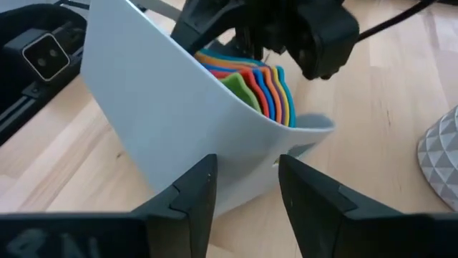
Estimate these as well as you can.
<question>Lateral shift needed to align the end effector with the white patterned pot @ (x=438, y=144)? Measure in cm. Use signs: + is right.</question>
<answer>18.7</answer>
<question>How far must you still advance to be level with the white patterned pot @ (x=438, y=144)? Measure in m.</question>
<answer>0.102</answer>
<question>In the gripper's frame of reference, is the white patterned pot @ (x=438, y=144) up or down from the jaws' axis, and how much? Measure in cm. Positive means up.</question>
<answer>-3.5</answer>
